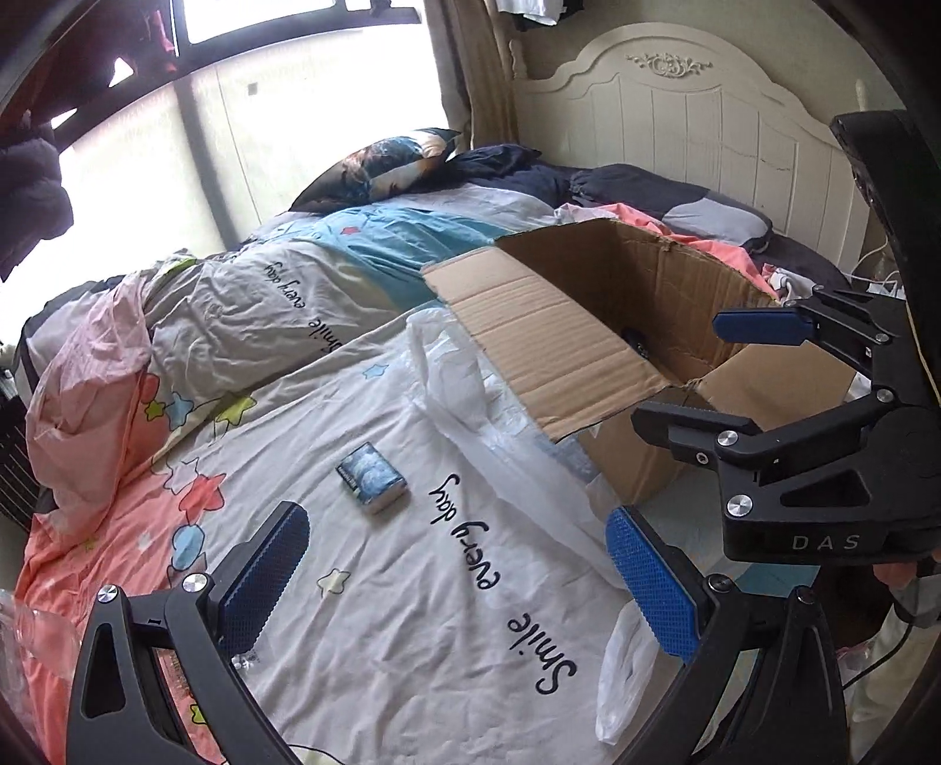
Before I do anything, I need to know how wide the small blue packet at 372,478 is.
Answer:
0.046 m
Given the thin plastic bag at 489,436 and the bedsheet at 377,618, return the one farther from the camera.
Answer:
the thin plastic bag
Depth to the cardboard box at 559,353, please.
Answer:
0.204 m
